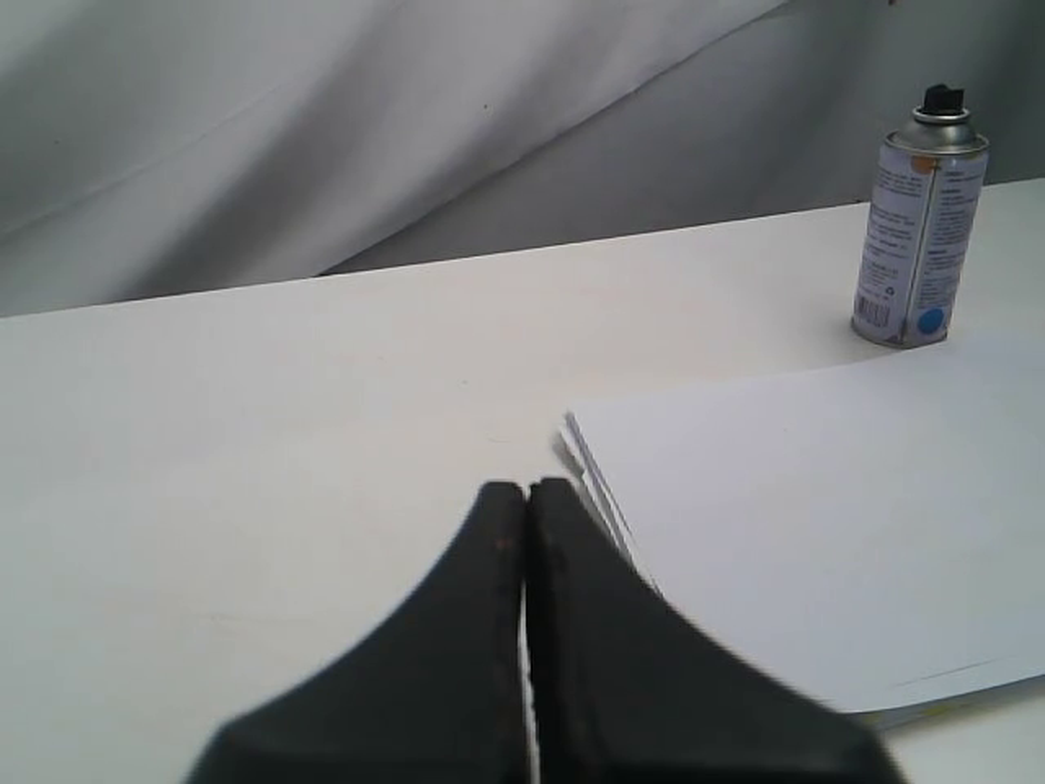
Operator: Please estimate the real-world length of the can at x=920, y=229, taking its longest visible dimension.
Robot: about 16.2 cm
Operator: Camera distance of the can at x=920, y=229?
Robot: about 49.6 cm
